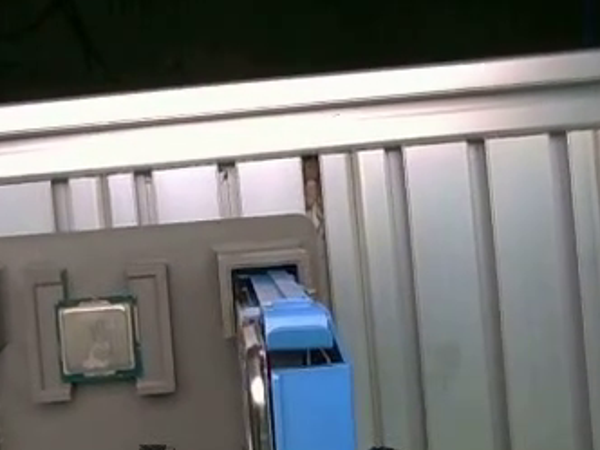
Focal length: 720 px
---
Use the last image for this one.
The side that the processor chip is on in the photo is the left.
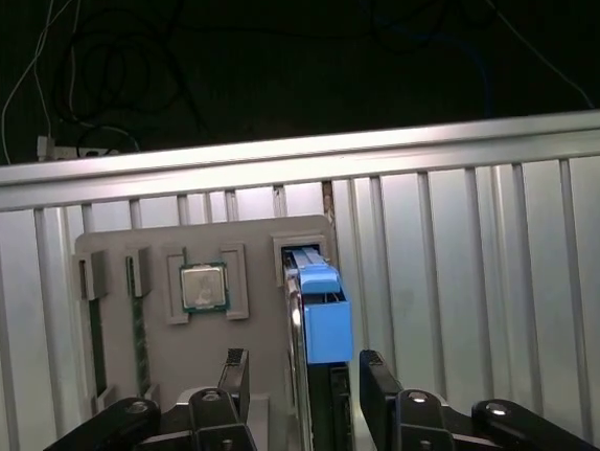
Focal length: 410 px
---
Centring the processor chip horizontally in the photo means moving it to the right.
